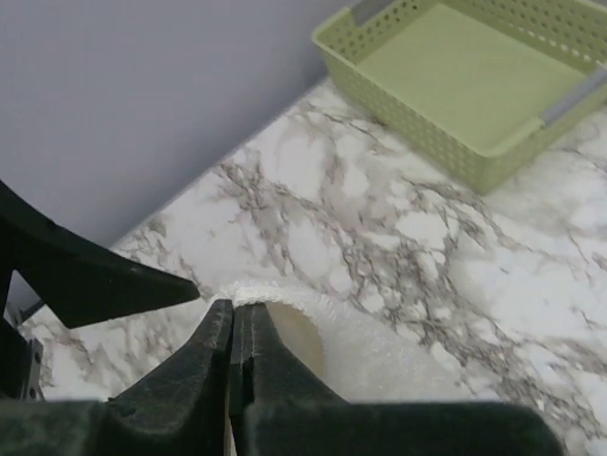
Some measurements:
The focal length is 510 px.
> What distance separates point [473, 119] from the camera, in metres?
0.608
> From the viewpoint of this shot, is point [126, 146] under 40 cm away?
no
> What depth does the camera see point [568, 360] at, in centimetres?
45.3
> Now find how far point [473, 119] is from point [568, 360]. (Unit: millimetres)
287
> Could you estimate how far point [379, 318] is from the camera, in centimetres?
51.7
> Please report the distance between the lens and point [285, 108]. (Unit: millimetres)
766
